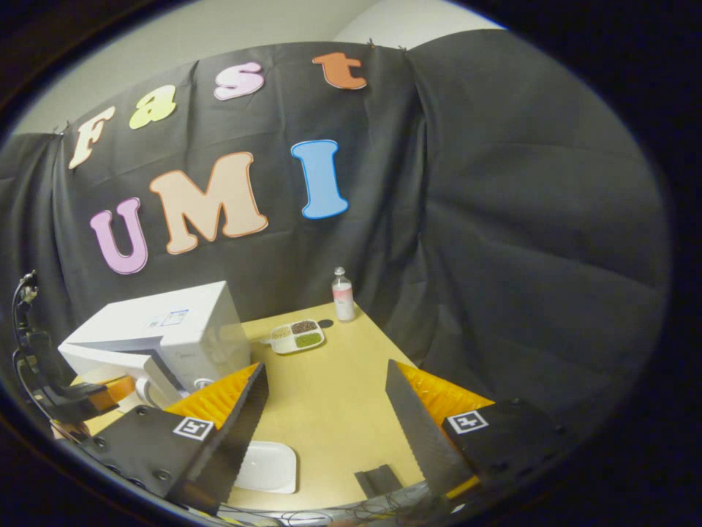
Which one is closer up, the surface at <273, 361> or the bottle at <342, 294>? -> surface at <273, 361>
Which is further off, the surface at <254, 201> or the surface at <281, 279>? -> surface at <281, 279>
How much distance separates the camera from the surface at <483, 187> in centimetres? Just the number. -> 60.6
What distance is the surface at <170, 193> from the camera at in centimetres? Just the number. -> 55.6
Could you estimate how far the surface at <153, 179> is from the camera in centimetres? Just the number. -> 51.7
